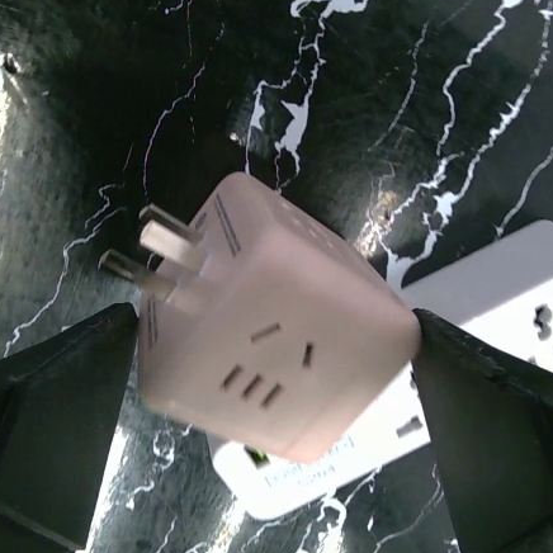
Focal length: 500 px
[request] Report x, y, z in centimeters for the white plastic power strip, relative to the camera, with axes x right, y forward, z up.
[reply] [9.3, 17.6, -1.9]
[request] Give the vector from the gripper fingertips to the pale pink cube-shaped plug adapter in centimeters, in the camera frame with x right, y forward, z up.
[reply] [0.2, -2.8, -0.8]
